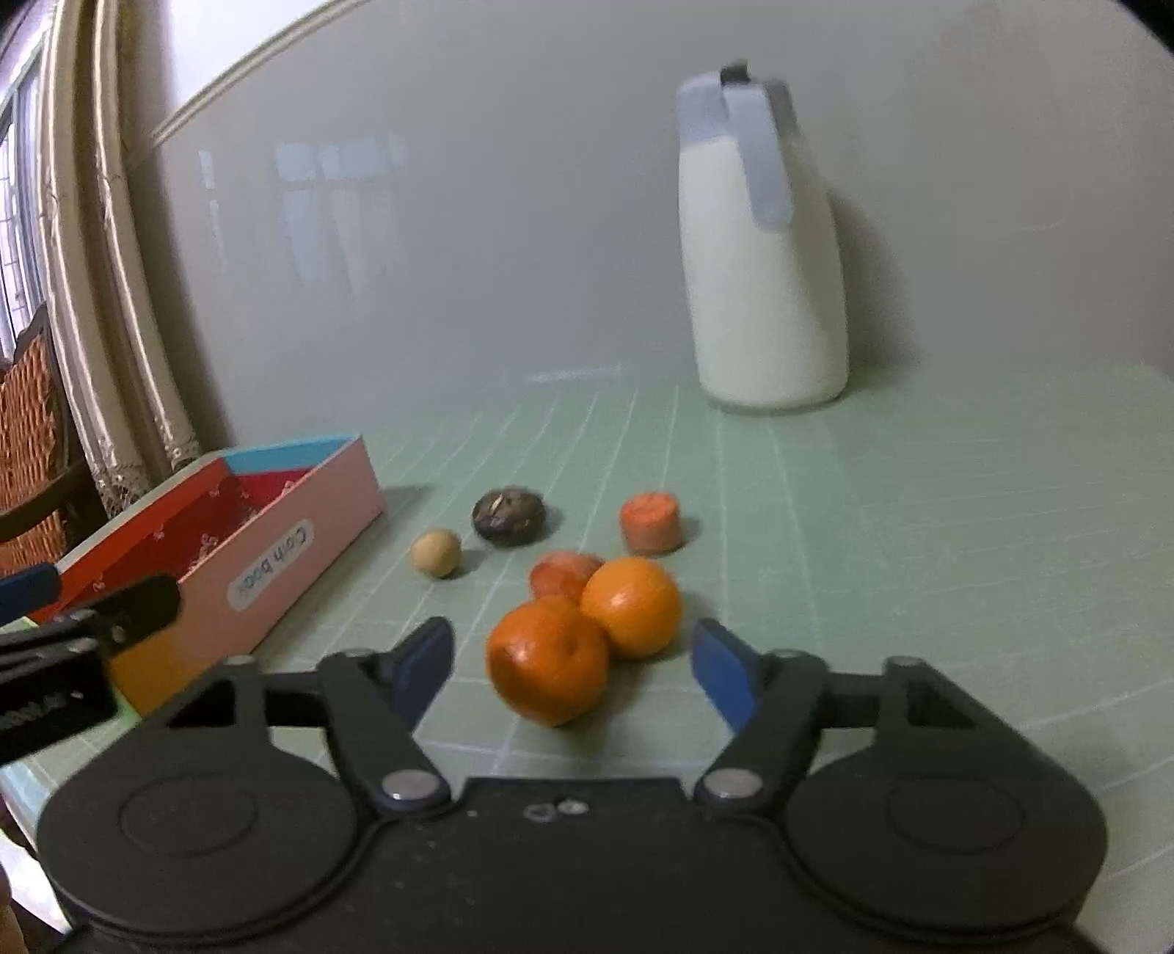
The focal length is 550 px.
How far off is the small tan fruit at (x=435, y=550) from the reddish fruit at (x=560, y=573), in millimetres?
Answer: 83 mm
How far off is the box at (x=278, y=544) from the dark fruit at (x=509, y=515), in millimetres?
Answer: 134 mm
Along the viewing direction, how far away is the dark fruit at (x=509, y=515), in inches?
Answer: 11.6 in
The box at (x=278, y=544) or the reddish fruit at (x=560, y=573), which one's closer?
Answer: the reddish fruit
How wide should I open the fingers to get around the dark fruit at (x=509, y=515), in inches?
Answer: 1.7 in
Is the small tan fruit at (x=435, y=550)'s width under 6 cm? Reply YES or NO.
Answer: YES
